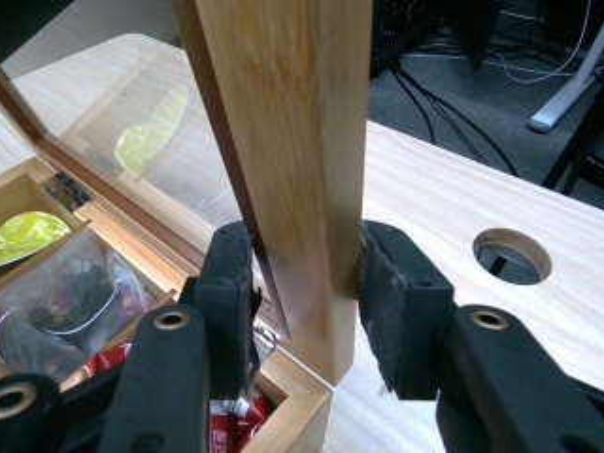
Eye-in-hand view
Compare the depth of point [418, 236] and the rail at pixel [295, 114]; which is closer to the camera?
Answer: rail at pixel [295, 114]
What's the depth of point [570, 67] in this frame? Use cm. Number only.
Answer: 174.3
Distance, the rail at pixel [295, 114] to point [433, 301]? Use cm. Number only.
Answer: 4.1
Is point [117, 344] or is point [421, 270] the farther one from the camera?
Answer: point [117, 344]
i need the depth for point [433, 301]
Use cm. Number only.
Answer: 7.5
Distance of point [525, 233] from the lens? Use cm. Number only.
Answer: 30.9
